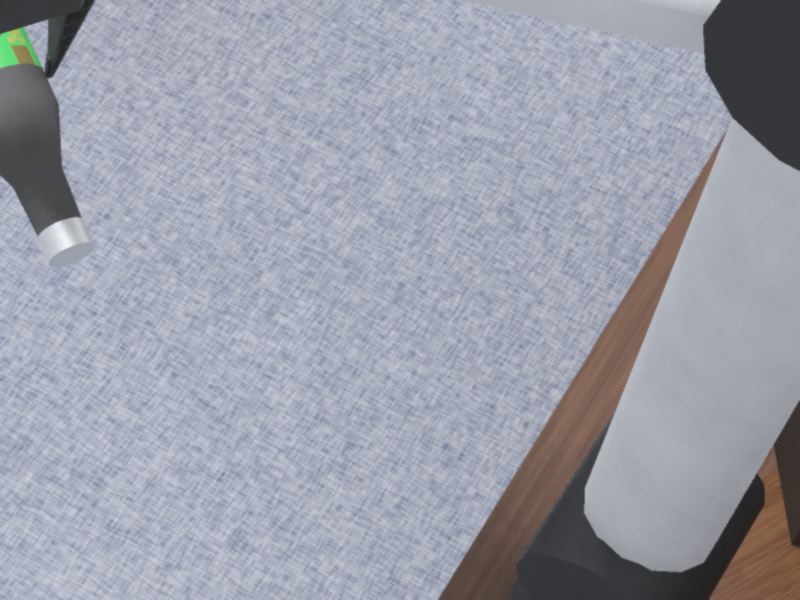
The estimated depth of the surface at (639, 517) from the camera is 3.6 ft.
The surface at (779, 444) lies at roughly 4.7 ft from the camera.
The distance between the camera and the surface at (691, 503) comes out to 3.5 ft.
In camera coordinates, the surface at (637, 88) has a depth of 8.3 ft.
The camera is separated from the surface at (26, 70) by 4.0 ft.
